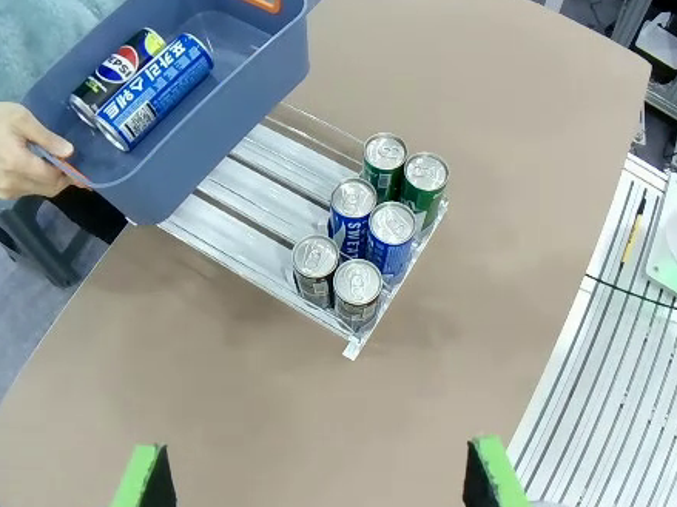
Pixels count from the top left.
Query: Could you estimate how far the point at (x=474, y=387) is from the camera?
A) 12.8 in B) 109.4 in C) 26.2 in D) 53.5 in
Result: C)
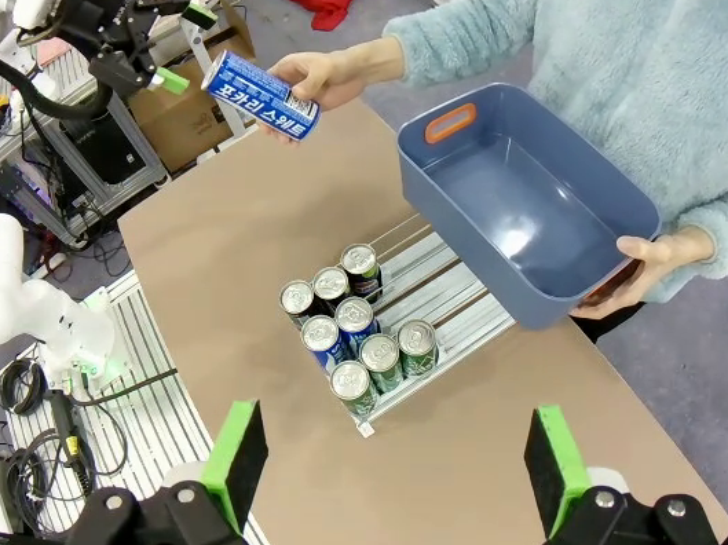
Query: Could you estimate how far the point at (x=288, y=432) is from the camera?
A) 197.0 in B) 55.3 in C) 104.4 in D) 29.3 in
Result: D)
